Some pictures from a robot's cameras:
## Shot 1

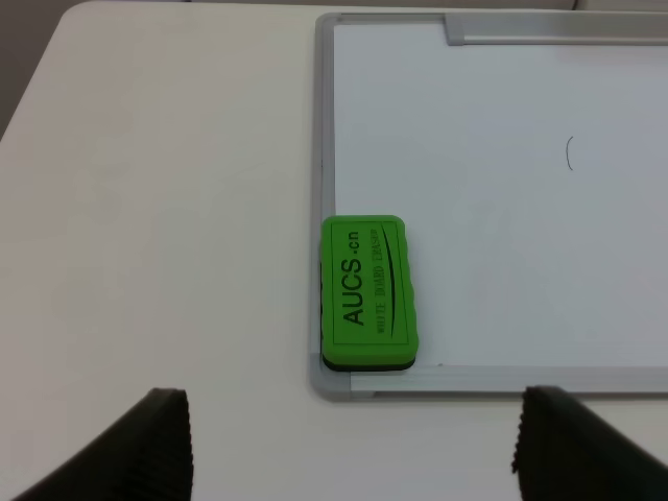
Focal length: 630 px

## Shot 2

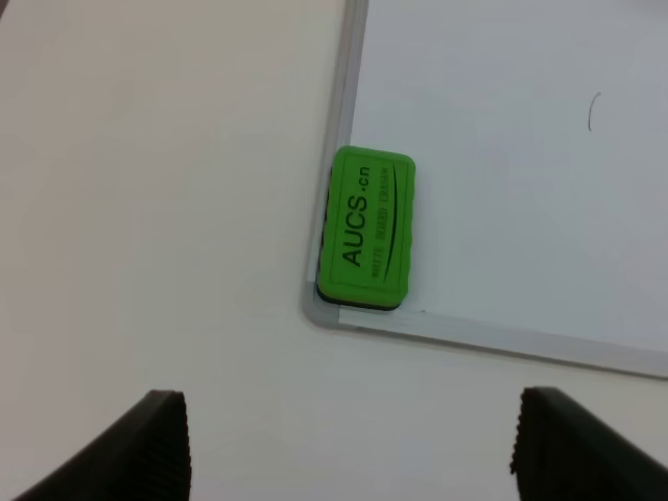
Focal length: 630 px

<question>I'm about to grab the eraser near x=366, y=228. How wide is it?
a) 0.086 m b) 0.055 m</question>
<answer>b</answer>
